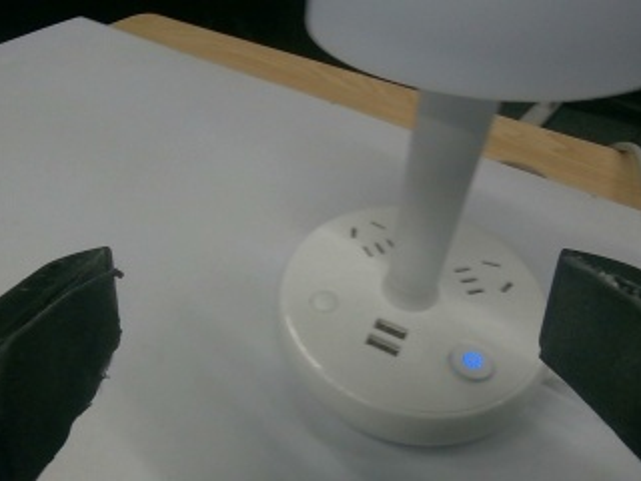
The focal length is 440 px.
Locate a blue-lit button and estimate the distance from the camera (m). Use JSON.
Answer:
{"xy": [471, 361], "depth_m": 0.173}

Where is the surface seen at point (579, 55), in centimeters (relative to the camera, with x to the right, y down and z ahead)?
(4.9, -3.5, 8.6)

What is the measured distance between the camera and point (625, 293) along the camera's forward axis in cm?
7.6

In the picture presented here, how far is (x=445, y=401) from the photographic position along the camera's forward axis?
163 mm

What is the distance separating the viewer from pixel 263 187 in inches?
11.57

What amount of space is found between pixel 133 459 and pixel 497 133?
357 mm

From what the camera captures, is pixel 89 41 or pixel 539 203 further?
pixel 89 41

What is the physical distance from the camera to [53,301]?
0.198 ft

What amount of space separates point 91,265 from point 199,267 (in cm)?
17.5

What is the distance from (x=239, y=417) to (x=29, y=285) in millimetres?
139

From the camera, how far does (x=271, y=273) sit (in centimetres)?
24.2

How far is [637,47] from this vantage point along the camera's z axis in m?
0.088

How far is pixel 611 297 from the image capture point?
0.077 m

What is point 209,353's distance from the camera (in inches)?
8.10

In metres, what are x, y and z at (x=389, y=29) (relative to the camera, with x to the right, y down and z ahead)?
(0.014, -0.044, 0.092)

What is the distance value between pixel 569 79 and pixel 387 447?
0.486ft

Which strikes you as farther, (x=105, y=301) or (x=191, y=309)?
(x=191, y=309)

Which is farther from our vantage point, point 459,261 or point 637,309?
point 459,261
